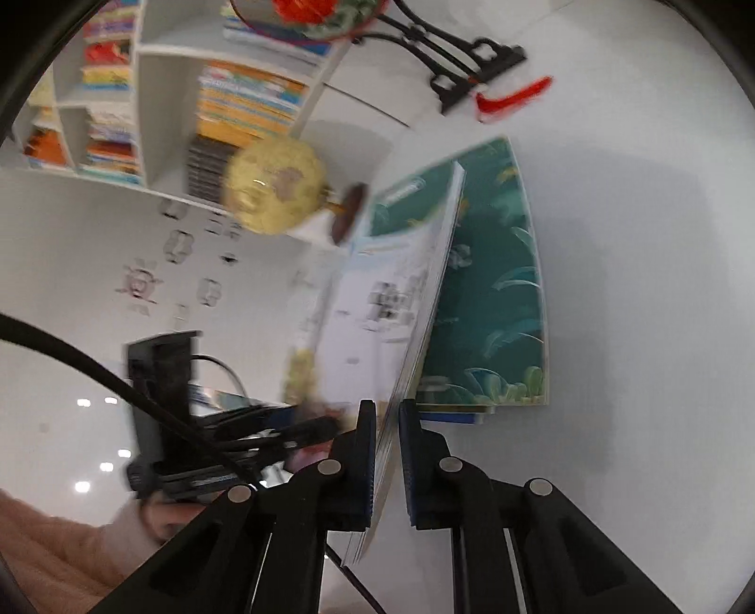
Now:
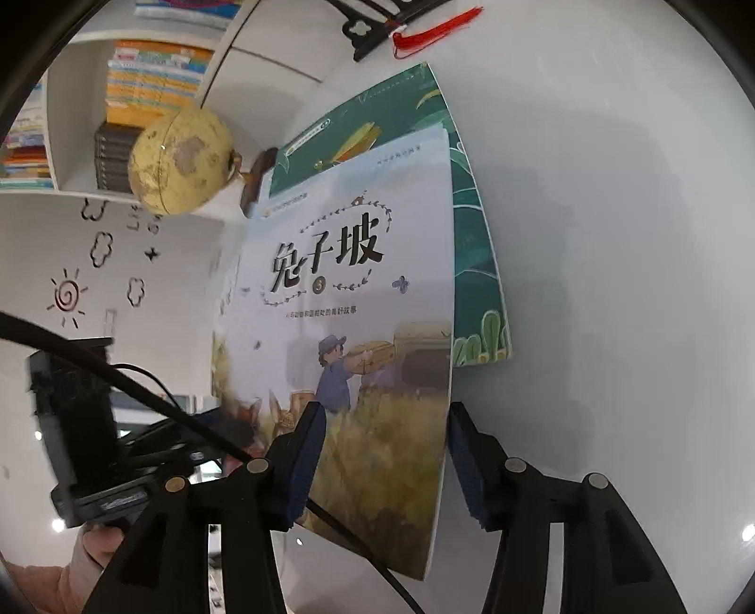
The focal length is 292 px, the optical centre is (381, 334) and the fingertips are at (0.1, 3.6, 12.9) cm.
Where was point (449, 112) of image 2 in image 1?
[519, 189]
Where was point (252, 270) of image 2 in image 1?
[351, 298]
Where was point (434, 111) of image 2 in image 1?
[511, 191]
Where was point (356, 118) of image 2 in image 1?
[447, 184]
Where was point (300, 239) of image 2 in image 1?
[398, 280]
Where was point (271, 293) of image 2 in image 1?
[369, 320]
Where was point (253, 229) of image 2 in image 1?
[352, 263]
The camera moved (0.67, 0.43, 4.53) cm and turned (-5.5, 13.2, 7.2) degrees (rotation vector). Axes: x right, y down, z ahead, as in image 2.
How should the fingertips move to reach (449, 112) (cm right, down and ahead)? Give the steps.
Same point in image 1: (519, 189)
Lens distortion: too large to triangulate
Depth ~ 12.7 cm
Right of the camera ~ 3.9 cm
Down from the camera ~ -12.7 cm
From the fingertips = (right, down, depth) - fingertips = (3.9, -12.7, 12.7) - (0.1, 3.6, 12.9) = (3.8, -16.3, -0.2) cm
Between the fingers? no
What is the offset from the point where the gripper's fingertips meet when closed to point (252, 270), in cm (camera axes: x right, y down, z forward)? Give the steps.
Same point in image 1: (351, 298)
Lens distortion: too large to triangulate
Depth ~ 20.1 cm
Right of the camera ~ -9.8 cm
Down from the camera ~ -4.9 cm
From the fingertips = (right, down, depth) - fingertips = (-9.8, -4.9, 20.1) - (0.1, 3.6, 12.9) = (-9.9, -8.5, 7.2) cm
Between the fingers? no
